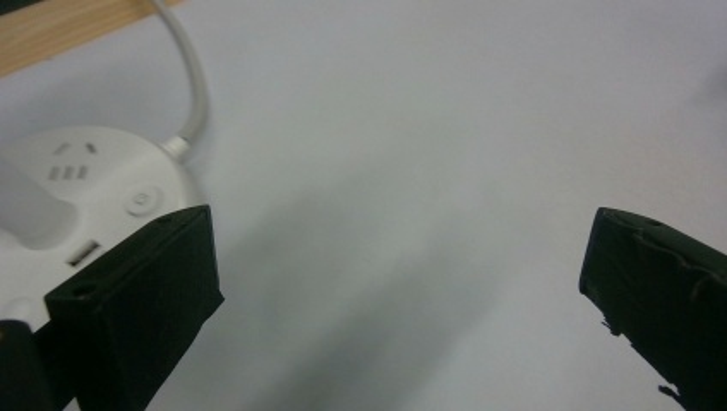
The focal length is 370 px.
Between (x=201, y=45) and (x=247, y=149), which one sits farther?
(x=201, y=45)

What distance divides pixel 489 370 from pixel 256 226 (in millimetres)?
139

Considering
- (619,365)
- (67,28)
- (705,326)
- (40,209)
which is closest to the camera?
(705,326)

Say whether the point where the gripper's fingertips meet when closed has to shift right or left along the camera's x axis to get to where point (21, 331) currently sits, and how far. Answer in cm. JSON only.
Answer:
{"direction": "left", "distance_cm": 5.6}

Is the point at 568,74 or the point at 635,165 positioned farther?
the point at 568,74

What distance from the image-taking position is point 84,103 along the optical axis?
0.236m

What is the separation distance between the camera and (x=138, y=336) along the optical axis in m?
0.063

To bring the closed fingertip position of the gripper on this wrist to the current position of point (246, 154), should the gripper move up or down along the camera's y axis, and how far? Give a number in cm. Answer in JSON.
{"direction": "up", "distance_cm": 3.8}

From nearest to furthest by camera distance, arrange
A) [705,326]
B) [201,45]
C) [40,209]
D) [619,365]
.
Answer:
[705,326]
[40,209]
[619,365]
[201,45]

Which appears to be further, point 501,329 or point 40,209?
point 501,329

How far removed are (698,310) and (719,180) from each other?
0.254m

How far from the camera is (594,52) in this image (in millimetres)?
293

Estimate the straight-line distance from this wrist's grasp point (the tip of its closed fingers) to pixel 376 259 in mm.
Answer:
89

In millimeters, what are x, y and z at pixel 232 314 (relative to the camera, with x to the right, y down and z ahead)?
(-64, 53, 181)

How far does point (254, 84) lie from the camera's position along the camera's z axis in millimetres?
253

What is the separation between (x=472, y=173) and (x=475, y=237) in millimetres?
43

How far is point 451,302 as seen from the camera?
19.2 centimetres

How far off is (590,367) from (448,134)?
0.497 feet

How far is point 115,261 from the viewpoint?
66mm

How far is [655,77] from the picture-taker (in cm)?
28.4

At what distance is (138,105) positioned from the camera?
237mm

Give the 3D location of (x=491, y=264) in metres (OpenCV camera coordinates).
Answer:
(0.070, 0.032, 0.203)

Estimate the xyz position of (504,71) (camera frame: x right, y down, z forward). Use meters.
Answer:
(0.105, -0.100, 0.275)

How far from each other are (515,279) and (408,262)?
0.058 meters

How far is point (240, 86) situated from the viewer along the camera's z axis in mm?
251

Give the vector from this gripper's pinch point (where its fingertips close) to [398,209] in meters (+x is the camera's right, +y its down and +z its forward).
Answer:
(0.011, -0.005, 0.102)

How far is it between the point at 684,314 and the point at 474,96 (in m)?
0.221
